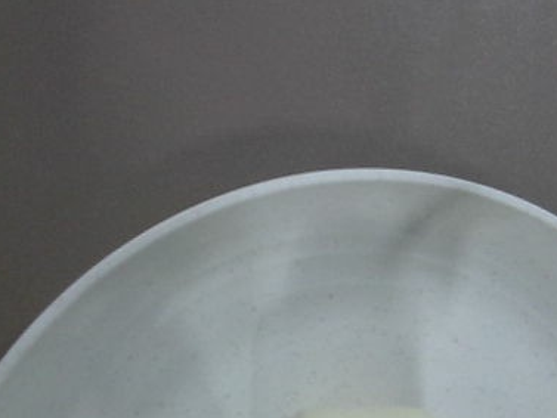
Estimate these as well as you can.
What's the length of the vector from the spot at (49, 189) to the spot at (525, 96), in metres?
about 0.14m
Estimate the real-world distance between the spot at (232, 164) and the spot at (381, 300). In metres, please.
about 0.05m
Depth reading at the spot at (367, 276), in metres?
about 0.18m
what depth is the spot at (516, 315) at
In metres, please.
about 0.18m
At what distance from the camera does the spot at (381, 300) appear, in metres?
about 0.18m
